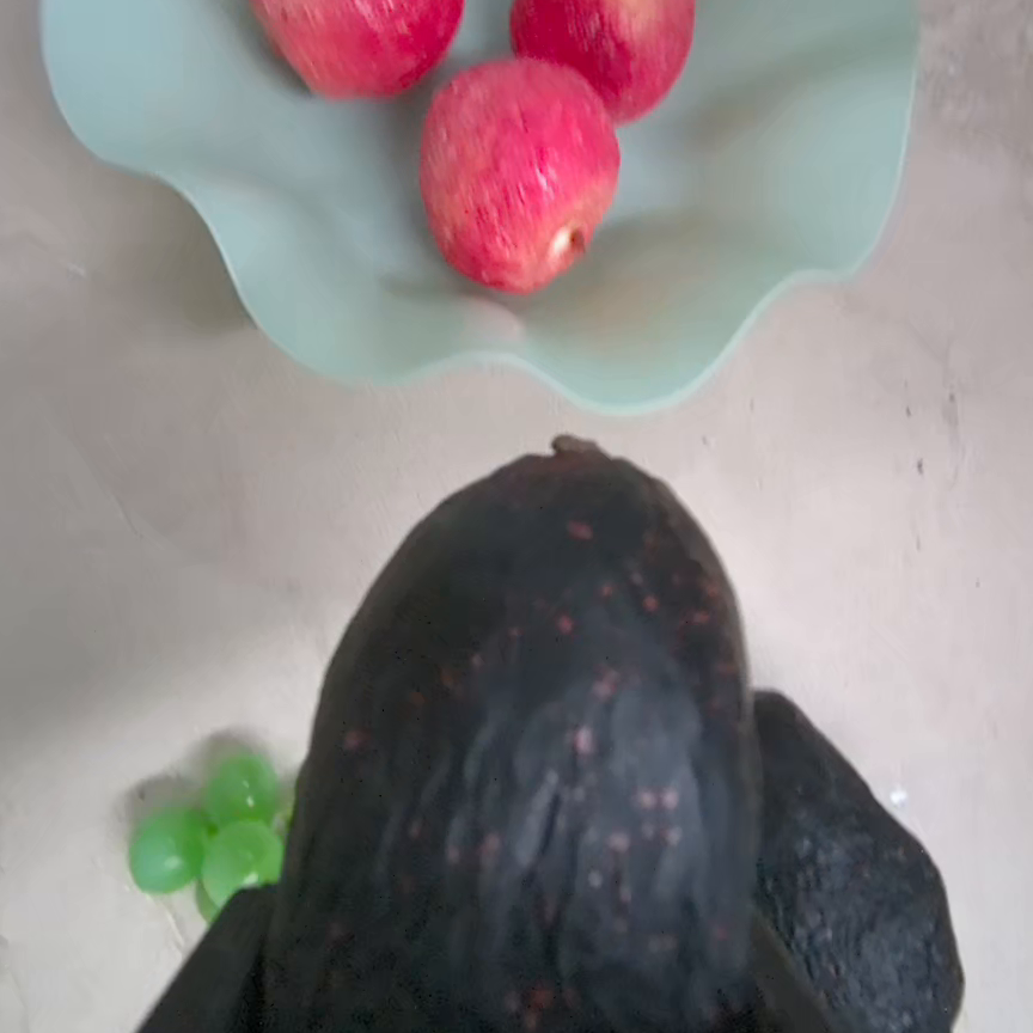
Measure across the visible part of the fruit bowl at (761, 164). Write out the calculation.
Actual size ≈ 21.4 cm
Opposite edges: (55, 98), (911, 98)
Size in pixels = 911 - 55 = 856 px
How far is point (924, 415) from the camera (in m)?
0.274
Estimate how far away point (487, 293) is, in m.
0.239
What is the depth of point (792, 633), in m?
0.253
